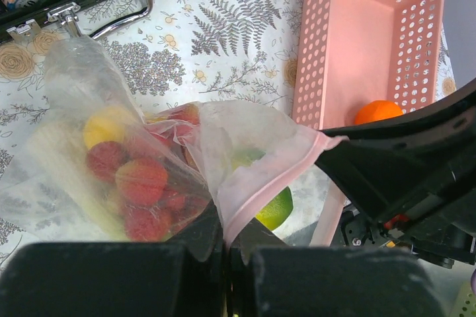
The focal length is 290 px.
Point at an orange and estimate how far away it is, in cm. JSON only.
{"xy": [377, 111], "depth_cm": 43.6}
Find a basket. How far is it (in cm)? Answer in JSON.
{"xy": [360, 53], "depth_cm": 48.2}
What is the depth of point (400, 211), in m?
0.186
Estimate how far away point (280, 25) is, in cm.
43.1
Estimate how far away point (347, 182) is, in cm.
21.3
